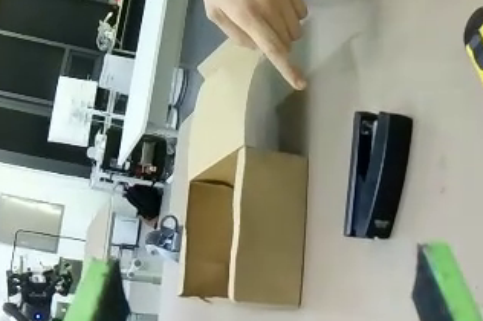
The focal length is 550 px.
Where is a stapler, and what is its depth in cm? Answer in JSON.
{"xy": [379, 173], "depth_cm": 46.9}
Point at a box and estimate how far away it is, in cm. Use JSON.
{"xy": [251, 222], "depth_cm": 61.3}
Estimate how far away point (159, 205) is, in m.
5.188
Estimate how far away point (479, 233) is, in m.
0.373
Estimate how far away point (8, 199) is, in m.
5.718
